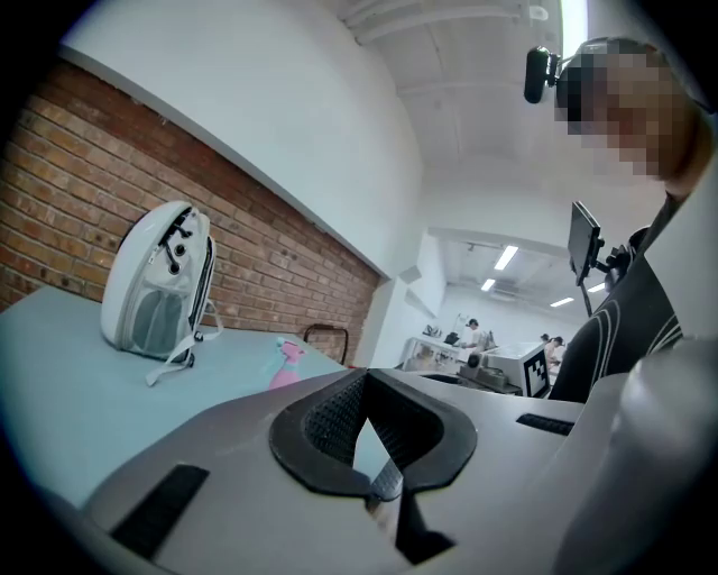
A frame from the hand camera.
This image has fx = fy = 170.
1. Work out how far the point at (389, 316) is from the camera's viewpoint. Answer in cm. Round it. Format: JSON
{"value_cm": 179}
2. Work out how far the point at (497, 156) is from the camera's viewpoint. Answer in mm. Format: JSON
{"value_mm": 1476}
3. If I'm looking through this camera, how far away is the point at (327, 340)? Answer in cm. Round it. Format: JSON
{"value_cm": 128}
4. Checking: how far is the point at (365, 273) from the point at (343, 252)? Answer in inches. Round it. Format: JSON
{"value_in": 15}
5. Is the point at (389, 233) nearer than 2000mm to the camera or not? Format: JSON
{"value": true}
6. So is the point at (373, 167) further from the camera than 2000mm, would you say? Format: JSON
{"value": false}
